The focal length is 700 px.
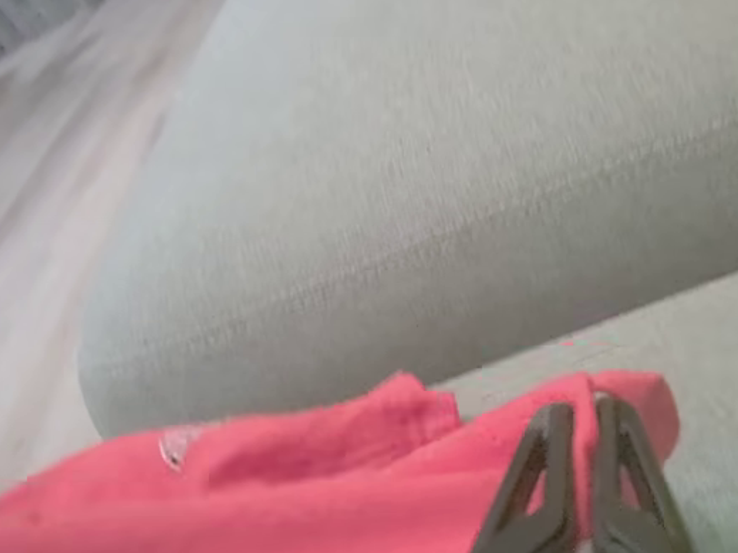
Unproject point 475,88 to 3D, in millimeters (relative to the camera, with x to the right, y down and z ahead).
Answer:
(64, -113, 437)

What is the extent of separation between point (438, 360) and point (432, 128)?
137 millimetres

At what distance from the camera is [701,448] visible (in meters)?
0.17

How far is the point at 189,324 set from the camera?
1.496 feet

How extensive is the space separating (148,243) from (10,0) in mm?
3591

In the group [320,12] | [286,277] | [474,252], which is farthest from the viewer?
[320,12]

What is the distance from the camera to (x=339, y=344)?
0.42m

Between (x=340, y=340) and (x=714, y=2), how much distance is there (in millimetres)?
299

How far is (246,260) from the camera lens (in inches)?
17.84

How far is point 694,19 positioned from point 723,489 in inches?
12.89

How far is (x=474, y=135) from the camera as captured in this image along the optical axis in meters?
0.41

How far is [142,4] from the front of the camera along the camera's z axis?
10.401 ft

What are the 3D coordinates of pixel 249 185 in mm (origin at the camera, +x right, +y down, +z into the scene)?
(-71, -56, 491)

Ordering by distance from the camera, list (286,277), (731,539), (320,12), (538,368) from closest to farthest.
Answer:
(731,539) < (538,368) < (286,277) < (320,12)

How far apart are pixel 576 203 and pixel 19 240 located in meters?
1.68

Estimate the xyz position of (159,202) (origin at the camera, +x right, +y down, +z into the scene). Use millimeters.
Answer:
(-137, -48, 548)

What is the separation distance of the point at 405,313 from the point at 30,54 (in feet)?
11.19

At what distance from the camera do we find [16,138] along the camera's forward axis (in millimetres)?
2500

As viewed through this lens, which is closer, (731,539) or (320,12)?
(731,539)

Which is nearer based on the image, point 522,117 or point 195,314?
point 522,117

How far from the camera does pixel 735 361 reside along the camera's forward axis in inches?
7.69

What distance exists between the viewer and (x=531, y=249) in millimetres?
380
